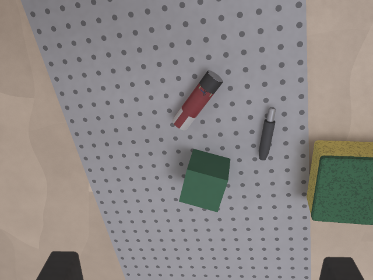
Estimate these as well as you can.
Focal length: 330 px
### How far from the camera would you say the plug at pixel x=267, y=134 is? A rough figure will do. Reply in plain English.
The plug at pixel x=267, y=134 appears at a camera distance of 0.25 metres.

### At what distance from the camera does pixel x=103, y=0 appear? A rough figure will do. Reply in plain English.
The estimated depth of pixel x=103, y=0 from the camera is 0.24 metres.

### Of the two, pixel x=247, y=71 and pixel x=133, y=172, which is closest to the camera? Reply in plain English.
For pixel x=247, y=71 versus pixel x=133, y=172, closer to the camera is pixel x=247, y=71.

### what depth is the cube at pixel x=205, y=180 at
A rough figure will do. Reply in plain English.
Measured from the camera, the cube at pixel x=205, y=180 is 0.25 metres away.

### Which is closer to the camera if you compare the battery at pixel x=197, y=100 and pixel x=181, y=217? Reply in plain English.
Looking at the battery at pixel x=197, y=100 and pixel x=181, y=217, what sits nearer the lens is the battery at pixel x=197, y=100.

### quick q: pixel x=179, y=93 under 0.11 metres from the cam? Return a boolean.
False

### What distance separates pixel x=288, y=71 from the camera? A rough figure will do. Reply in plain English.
The camera sees pixel x=288, y=71 at a depth of 0.24 metres.

